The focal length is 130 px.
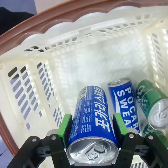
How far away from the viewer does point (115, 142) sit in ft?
0.329

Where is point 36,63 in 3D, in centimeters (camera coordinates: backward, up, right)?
(-24.0, 4.2, -9.5)

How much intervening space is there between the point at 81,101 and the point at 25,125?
0.305ft

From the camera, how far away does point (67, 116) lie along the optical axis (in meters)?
0.137

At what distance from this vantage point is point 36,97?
0.215 meters

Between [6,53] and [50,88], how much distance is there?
0.164m

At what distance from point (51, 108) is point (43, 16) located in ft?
0.672

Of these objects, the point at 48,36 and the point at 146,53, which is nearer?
the point at 48,36

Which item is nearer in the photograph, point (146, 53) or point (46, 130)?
point (46, 130)

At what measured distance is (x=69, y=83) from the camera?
309 millimetres

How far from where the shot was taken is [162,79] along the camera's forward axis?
0.709ft

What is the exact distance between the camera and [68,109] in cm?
32.6

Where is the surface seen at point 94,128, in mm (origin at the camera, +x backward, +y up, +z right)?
(-107, -39, 9)

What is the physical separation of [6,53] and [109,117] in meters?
0.131

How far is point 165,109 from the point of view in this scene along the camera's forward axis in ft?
0.514

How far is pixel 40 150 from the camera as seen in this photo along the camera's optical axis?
0.297 feet

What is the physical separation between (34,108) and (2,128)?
3.13 inches

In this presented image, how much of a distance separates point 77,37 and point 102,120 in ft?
0.394

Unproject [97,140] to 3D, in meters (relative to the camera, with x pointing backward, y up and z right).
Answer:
(-0.097, -0.046, 0.011)

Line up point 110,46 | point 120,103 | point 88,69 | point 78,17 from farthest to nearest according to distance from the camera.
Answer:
point 88,69 → point 110,46 → point 120,103 → point 78,17

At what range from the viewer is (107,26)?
0.488 ft

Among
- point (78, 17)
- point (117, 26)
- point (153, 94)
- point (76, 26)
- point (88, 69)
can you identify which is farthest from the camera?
point (88, 69)
